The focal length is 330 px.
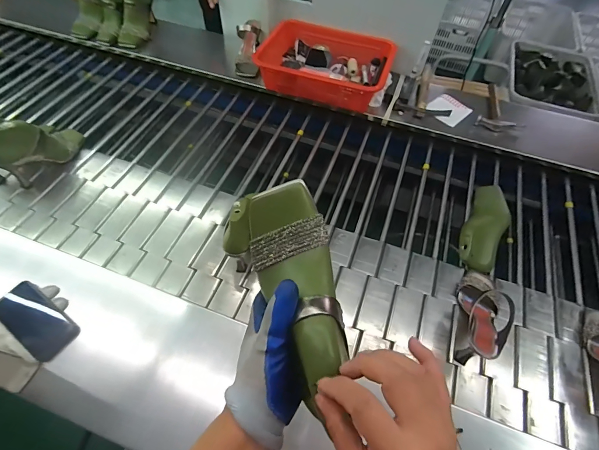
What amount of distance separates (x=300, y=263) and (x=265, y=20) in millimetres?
1106

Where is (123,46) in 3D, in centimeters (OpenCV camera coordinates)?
(-65.2, -66.1, 121.2)

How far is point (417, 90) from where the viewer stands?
3.633 feet

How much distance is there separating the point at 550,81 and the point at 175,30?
2.280 m

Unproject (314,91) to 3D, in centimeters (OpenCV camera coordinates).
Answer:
(4.7, -40.8, 100.2)

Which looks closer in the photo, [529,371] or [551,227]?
[529,371]

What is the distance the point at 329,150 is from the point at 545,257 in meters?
0.696

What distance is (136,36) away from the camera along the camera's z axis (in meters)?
1.204

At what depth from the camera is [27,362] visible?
59.6 cm

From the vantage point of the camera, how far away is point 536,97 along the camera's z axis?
6.302 ft

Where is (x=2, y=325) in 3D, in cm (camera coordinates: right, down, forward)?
(-56.9, 19.3, 62.8)

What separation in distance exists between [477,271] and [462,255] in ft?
0.176

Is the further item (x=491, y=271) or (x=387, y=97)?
(x=387, y=97)

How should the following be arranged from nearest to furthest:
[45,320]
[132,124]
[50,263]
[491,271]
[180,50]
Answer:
[45,320], [50,263], [491,271], [132,124], [180,50]

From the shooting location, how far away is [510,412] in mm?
604

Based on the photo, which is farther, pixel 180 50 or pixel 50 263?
pixel 180 50

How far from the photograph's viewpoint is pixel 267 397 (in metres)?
0.277

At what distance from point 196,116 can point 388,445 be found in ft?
3.530

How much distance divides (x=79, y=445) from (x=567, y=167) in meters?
1.945

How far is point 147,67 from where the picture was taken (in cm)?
121.8

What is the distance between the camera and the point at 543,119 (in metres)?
1.737

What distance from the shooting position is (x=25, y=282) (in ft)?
2.188

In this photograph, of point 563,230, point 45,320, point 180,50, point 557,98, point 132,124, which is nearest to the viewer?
point 45,320
